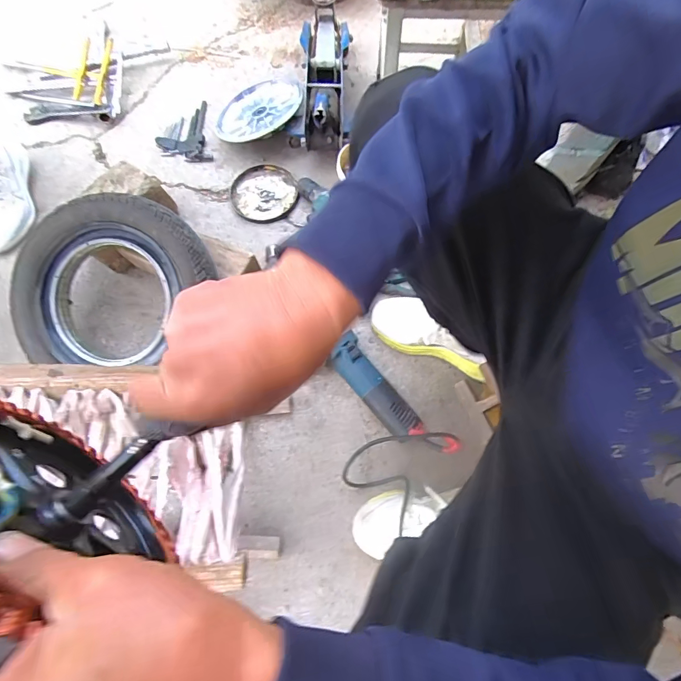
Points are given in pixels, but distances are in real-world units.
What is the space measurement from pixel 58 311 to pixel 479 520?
0.733m

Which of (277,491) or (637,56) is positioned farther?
(277,491)

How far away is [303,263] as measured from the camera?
239mm

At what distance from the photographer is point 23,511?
23.0 cm

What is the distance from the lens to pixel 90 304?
805 mm

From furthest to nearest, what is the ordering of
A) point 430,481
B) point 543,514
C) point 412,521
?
point 430,481 → point 412,521 → point 543,514

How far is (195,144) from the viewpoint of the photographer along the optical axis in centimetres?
90.1

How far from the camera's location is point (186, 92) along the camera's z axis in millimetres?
942

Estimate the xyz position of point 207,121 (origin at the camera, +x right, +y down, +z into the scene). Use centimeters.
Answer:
(-30.6, -50.6, 93.0)

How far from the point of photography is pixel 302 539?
26.39 inches

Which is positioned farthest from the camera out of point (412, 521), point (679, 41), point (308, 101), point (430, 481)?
point (308, 101)

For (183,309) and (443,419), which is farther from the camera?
(443,419)

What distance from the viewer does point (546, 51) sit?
236 mm

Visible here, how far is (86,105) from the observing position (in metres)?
0.918

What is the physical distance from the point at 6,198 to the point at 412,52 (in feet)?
3.014

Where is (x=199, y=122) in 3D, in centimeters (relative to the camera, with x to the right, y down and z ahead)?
(-32.0, -49.6, 91.7)

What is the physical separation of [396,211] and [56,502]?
0.260 metres

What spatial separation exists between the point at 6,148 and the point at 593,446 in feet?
3.946

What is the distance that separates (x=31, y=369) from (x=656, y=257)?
57.6 cm

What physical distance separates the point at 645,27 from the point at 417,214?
0.146m

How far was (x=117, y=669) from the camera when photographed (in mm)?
154

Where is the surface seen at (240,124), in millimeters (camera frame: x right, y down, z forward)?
(-224, -487, 906)

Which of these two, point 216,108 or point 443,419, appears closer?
point 443,419
